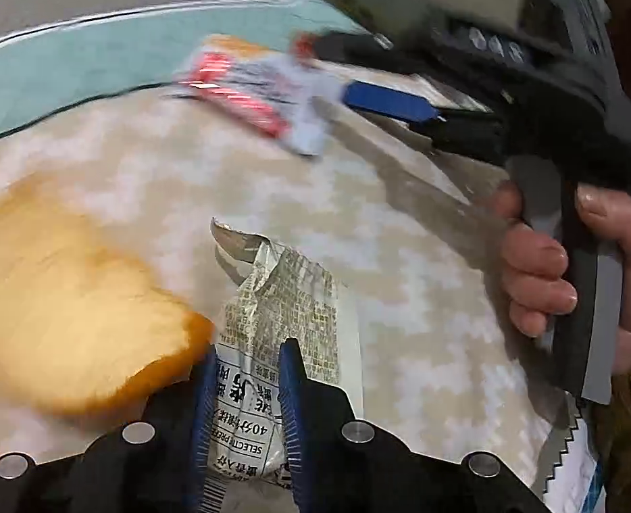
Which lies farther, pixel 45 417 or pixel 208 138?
pixel 208 138

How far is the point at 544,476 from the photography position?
175 mm

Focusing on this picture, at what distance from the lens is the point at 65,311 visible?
0.096 meters

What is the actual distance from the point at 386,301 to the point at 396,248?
32 mm

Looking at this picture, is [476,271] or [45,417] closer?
[45,417]

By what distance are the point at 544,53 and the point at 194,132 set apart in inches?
6.36

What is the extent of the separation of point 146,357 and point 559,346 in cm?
17.7

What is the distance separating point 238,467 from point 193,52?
0.222 meters

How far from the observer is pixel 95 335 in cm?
9.4

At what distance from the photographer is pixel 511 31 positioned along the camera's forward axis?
0.447 ft

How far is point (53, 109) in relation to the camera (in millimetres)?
156

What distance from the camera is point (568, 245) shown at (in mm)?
169

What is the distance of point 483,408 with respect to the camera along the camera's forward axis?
0.176 meters

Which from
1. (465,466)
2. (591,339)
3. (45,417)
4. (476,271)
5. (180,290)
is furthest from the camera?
(476,271)

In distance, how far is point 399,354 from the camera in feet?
0.555

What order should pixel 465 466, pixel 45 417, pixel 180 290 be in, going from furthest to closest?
pixel 180 290, pixel 45 417, pixel 465 466

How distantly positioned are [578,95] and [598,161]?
40 mm

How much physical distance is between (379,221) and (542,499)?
174 mm

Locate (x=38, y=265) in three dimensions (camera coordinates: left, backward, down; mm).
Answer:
(79, -100, 3)

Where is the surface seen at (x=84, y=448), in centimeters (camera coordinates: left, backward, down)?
(6.7, -10.0, 5.8)

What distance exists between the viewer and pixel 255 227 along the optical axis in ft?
0.556

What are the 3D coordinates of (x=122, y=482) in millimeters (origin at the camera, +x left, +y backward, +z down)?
(31, -57, 39)

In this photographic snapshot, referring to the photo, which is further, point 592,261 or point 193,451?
point 592,261
